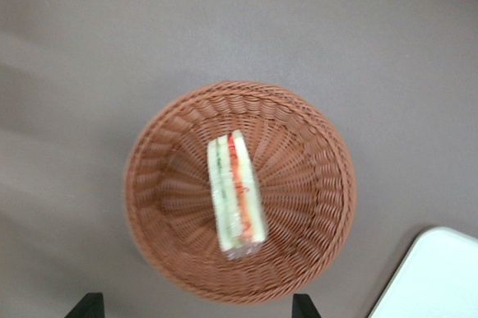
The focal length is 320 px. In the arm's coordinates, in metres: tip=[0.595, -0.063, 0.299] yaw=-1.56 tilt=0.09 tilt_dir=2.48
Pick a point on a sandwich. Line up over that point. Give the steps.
Sandwich: at (237, 195)
Going straight down, the gripper lands at: (221, 201)
Offset right in the image ≈ 0.018 m
Offset up in the image ≈ 0.006 m
Image right, in the arm's axes = (cos(yaw), sin(yaw)) = (cos(-1.56), sin(-1.56)) = (0.011, -1.000)
Image up, in the arm's axes = (-sin(yaw), cos(yaw)) = (1.000, 0.011)
Move = offset right × image right + offset up × image up = 0.018 × (0.011, -1.000) + 0.006 × (1.000, 0.011) = (0.006, -0.018) m
Goal = tip + move = (0.595, -0.063) + (0.006, -0.018) = (0.601, -0.081) m
Length of the move = √(0.006² + (-0.018)²) = 0.019 m
Lined up before moving (within 0.02 m)? 0.019 < 0.02, so yes
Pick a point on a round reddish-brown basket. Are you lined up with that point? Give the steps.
Round reddish-brown basket: at (321, 241)
Going straight down, the gripper lands at: (221, 201)
Offset right in the image ≈ 0.128 m
Offset up in the image ≈ -0.070 m
Image right, in the arm's axes = (cos(yaw), sin(yaw)) = (cos(-1.56), sin(-1.56)) = (0.011, -1.000)
Image up, in the arm's axes = (-sin(yaw), cos(yaw)) = (1.000, 0.011)
Move = offset right × image right + offset up × image up = 0.128 × (0.011, -1.000) + (-0.070) × (1.000, 0.011) = (-0.069, -0.129) m
Goal = tip + move = (0.595, -0.063) + (-0.069, -0.129) = (0.526, -0.192) m
Length of the move = √((-0.069)² + (-0.129)²) = 0.146 m
Lined up (within 0.02 m)? 0.146 ≥ 0.02, so no
